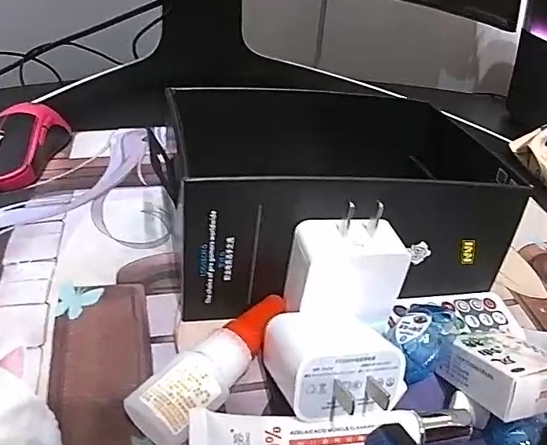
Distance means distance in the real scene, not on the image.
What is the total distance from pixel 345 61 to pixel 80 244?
1.557ft

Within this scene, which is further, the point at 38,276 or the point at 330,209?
the point at 38,276

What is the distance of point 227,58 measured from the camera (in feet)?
1.756

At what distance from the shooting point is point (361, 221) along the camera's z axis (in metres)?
0.204

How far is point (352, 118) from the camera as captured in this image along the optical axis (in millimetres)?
310

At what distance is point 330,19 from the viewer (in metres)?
0.578

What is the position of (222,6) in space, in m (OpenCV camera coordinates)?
(-0.045, -0.241, 0.500)

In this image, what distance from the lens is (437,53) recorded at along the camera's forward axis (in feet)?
2.181

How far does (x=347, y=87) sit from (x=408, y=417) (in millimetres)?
418

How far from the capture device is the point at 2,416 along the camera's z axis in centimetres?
15.5

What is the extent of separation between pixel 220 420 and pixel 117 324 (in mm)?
79

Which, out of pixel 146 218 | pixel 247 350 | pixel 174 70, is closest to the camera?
pixel 247 350

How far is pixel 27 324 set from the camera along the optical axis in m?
0.200

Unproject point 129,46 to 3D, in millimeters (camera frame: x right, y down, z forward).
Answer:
(-159, -211, 527)

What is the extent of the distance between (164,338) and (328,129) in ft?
0.574

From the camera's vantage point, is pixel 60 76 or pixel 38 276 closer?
pixel 38 276

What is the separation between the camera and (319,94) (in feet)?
0.971
